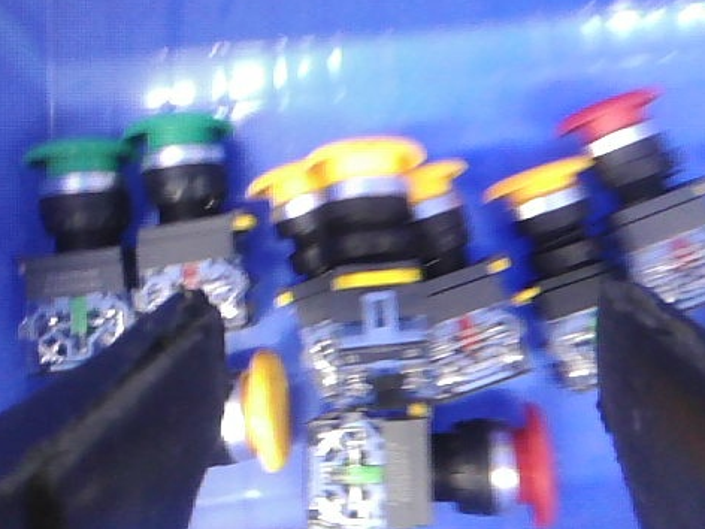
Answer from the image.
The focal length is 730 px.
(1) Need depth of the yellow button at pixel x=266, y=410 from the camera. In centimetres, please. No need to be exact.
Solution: 23
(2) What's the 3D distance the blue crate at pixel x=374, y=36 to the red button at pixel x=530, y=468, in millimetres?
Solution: 168
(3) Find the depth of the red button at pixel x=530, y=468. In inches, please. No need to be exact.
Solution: 9
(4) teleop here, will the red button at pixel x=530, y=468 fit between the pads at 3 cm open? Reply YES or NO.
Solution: YES.
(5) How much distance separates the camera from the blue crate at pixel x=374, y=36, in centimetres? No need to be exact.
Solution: 29
